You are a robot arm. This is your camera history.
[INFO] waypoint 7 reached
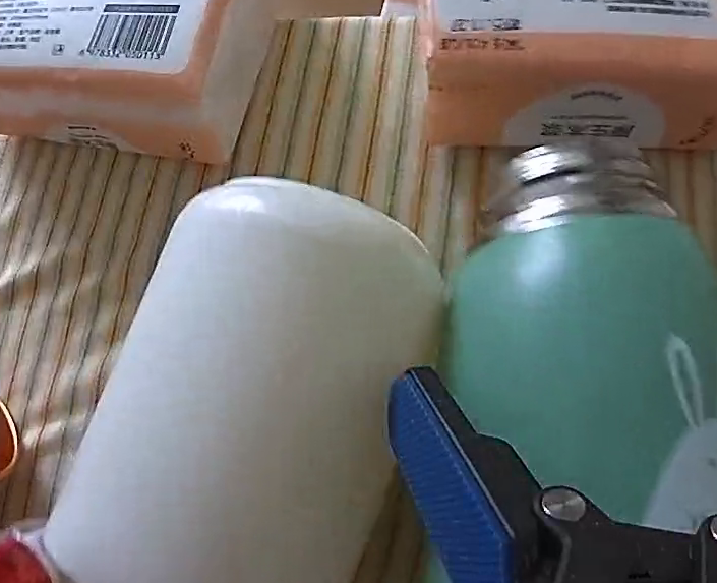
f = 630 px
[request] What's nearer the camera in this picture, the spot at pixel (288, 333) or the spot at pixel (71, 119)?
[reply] the spot at pixel (288, 333)
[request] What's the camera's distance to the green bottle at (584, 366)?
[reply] about 4.4 inches
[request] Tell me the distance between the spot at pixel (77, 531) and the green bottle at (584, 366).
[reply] about 4.1 inches
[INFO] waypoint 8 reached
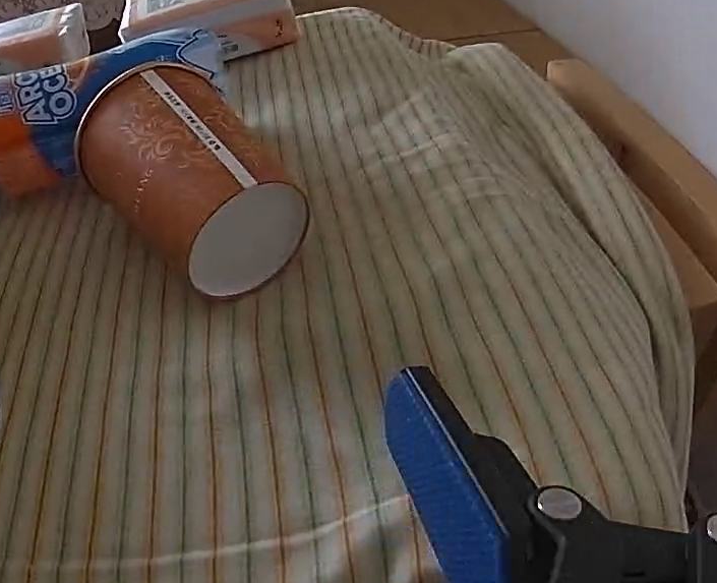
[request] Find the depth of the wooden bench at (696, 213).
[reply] about 11.6 inches
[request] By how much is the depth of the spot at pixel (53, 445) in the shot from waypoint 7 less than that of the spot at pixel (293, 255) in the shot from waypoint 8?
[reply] 2.2 inches
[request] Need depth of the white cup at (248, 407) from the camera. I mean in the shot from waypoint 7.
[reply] about 4.7 inches
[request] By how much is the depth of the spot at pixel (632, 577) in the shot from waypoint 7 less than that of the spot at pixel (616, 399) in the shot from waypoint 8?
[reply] 4.6 inches
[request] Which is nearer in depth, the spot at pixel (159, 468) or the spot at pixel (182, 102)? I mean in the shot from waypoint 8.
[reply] the spot at pixel (159, 468)
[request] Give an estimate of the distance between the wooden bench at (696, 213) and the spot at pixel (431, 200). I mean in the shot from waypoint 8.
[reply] about 6.0 inches
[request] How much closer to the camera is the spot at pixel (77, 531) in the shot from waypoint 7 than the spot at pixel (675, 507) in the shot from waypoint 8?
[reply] 2.0 inches
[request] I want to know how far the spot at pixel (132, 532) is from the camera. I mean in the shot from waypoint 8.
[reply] about 6.6 inches
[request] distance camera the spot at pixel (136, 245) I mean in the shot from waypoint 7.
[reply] about 8.0 inches
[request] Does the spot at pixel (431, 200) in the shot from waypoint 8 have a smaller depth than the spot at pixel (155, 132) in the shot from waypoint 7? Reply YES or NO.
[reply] NO
